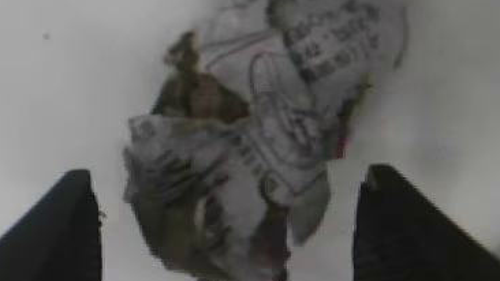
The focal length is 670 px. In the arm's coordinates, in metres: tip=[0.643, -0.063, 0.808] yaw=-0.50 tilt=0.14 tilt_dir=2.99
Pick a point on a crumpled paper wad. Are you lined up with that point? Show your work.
Crumpled paper wad: at (256, 134)
Spot straight below the gripper: (224, 186)
Error right in the image ≈ 0.005 m
Error up in the image ≈ 0.015 m
Image right, in the arm's axes = (cos(yaw), sin(yaw)) = (cos(-0.50), sin(-0.50)) = (0.878, -0.479)
Image up, in the arm's axes = (-sin(yaw), cos(yaw)) = (0.479, 0.878)
Move = error right × image right + error up × image up = 0.005 × (0.878, -0.479) + 0.015 × (0.479, 0.878) = (0.012, 0.011) m
Target = tip + move = (0.643, -0.063) + (0.012, 0.011) = (0.655, -0.052) m
Distance to move = √(0.012² + 0.011²) = 0.016 m
Lined up (within 0.02 m)? 0.016 < 0.02, so yes
